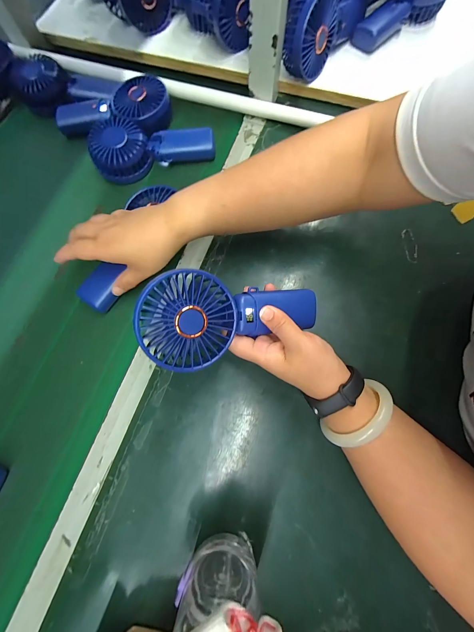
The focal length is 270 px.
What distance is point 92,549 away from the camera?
10.41 inches

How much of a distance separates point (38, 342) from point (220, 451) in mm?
273

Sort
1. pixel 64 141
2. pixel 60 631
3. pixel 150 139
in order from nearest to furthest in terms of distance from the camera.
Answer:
pixel 60 631
pixel 150 139
pixel 64 141

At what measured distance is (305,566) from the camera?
26.3 cm

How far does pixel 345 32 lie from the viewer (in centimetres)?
41.6

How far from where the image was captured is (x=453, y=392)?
301 mm

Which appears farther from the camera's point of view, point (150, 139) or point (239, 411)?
point (150, 139)

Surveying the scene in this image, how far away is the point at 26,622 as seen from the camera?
9.91 inches

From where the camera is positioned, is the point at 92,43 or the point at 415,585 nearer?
the point at 415,585

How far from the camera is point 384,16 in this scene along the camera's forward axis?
0.41m

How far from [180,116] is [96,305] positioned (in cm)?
35.8

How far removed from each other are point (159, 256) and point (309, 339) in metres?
0.18

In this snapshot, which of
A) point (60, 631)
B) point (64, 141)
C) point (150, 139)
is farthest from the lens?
point (64, 141)

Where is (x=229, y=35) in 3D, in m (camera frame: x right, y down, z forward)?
(-0.012, -0.436, 0.412)

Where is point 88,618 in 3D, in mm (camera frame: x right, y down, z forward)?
(-142, 290, 255)

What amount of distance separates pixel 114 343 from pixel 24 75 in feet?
1.48

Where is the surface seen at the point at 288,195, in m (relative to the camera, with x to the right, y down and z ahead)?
(0.052, -0.122, 0.269)

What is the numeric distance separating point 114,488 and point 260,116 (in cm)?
54.7

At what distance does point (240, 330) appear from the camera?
262 mm

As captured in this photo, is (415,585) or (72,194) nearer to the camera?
(415,585)

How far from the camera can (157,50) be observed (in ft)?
1.44

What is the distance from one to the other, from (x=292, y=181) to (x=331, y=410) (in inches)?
8.78

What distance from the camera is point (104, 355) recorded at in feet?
1.13
